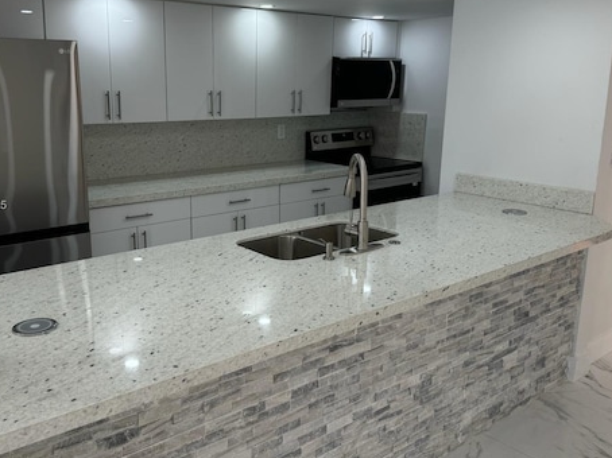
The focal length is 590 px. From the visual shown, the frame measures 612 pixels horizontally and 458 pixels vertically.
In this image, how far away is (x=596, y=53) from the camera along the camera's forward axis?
3042 millimetres

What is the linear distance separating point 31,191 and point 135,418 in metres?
1.86

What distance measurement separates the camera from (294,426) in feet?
6.65

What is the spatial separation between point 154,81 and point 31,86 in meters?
1.02

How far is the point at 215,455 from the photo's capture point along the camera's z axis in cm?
181

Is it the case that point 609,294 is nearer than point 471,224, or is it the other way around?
point 471,224

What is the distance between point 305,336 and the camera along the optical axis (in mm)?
1660

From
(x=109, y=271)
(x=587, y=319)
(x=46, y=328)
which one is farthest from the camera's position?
(x=587, y=319)

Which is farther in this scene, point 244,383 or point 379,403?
point 379,403

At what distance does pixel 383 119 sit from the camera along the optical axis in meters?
5.54

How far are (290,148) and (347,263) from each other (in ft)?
9.75

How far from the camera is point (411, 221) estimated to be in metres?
2.94

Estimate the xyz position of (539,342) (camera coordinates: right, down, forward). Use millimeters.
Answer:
(1196, 582, 3151)

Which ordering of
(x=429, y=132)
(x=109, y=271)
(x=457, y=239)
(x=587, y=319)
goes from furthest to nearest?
(x=429, y=132) → (x=587, y=319) → (x=457, y=239) → (x=109, y=271)

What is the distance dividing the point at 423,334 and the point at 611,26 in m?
1.83

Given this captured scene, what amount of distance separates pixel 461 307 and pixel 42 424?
1864 millimetres

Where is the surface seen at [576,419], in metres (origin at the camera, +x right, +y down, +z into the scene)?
(1.32, 0.93, 3.04)

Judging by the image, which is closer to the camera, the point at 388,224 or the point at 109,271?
the point at 109,271

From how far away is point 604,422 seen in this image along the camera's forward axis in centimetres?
303

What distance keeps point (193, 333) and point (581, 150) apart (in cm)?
244

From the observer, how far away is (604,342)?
3.68 metres

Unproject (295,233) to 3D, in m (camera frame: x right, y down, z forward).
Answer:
(-0.05, 0.02, 2.69)

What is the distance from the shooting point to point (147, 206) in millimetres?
3660
